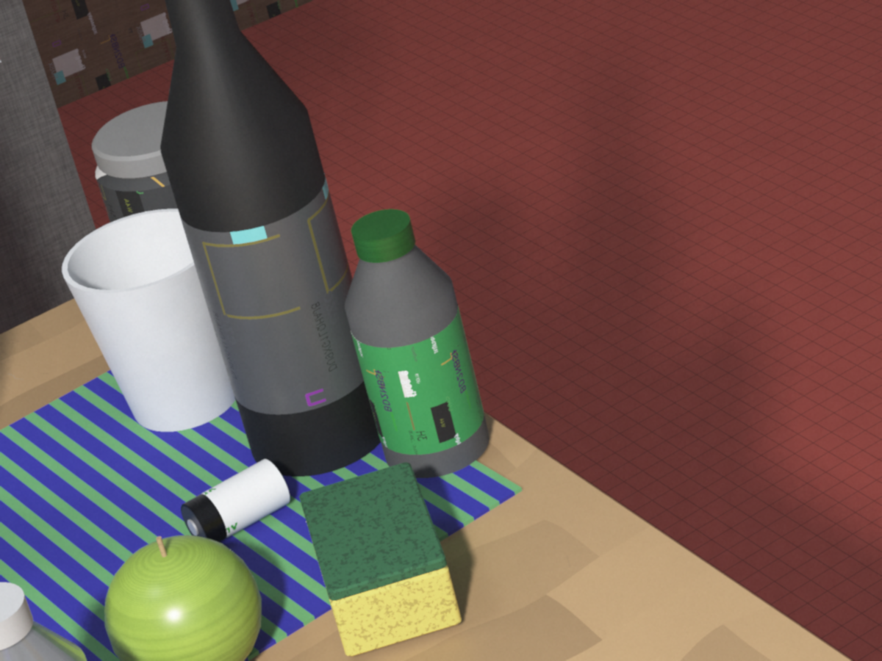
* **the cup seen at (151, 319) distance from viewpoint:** 1.4 metres
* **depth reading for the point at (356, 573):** 1.2 metres
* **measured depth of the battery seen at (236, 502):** 1.3 metres
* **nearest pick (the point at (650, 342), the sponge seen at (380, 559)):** the sponge seen at (380, 559)
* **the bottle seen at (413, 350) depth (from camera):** 1.3 metres
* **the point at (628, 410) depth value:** 3.0 metres
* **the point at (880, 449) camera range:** 2.8 metres
